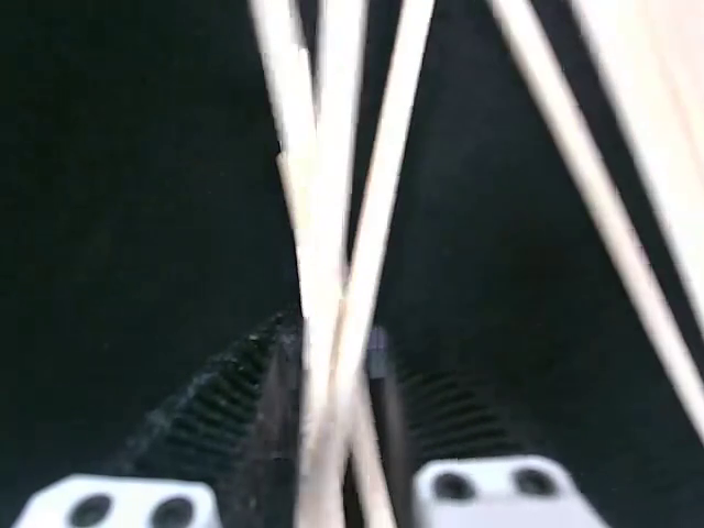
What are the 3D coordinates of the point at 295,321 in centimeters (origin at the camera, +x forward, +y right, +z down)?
(12.2, -1.2, 1.6)

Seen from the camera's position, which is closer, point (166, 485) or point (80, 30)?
point (166, 485)

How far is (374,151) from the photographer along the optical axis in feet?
0.386

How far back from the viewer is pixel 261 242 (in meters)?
0.123

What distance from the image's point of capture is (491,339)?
0.452ft

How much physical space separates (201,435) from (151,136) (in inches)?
2.62

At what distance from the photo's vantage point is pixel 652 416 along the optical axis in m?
0.151

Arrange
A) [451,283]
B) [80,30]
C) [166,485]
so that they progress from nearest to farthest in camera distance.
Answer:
1. [166,485]
2. [80,30]
3. [451,283]

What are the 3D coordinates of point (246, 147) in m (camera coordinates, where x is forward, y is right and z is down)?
(0.116, -0.023, -0.025)

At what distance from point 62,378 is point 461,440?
0.103m

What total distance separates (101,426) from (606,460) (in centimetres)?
14.9

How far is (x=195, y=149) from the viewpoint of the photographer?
11.5 cm

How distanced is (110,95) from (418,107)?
0.226ft

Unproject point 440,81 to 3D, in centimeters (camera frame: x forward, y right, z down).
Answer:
(11.5, 2.2, -4.0)

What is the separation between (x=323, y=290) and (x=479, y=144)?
0.169ft

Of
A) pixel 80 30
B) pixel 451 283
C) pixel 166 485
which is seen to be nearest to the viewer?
pixel 166 485

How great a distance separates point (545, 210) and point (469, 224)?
2.0 cm

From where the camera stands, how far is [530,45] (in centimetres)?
11.4

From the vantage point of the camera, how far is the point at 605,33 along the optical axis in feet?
0.373

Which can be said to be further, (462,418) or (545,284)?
(545,284)

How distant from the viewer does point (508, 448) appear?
0.083 metres

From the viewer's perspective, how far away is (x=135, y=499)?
0.073m

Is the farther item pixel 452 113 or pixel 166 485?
pixel 452 113
